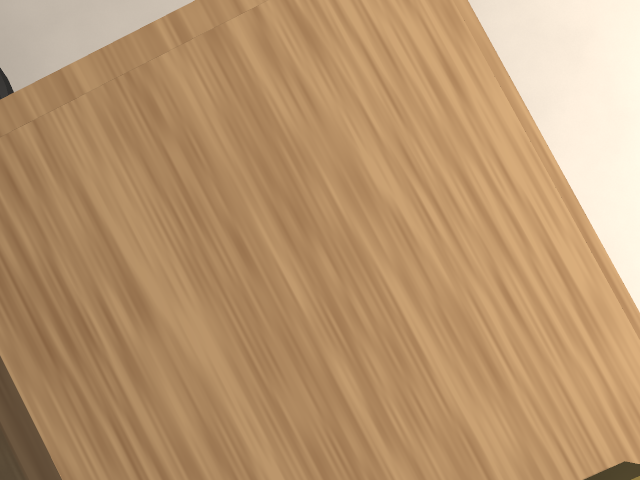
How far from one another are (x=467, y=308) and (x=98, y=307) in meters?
0.109

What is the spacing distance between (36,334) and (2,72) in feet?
1.604

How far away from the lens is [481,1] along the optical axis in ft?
2.941

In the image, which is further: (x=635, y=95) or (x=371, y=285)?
(x=635, y=95)

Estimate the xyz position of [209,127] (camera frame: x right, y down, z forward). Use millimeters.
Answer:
(-33, -34, 425)

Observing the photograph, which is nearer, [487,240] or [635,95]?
[487,240]

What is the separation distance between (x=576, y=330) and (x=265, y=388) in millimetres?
93

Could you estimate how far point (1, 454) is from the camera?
0.587 meters

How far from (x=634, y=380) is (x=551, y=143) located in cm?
48.4

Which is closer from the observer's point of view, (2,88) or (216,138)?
(216,138)

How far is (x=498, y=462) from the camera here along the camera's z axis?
1.358ft

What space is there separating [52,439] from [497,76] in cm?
17.1

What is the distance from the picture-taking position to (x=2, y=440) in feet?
1.929

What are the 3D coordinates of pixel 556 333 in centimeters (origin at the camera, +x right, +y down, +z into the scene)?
(7.0, 2.8, 41.8)

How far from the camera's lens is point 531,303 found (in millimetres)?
419

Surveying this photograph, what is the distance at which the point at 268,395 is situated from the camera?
1.365 feet

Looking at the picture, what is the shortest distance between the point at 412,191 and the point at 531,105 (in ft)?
1.585

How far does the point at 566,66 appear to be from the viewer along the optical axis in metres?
0.892

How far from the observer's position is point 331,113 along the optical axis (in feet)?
1.395

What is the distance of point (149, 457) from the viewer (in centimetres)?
41.4

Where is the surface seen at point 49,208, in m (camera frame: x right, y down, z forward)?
(-0.081, -0.009, 0.422)
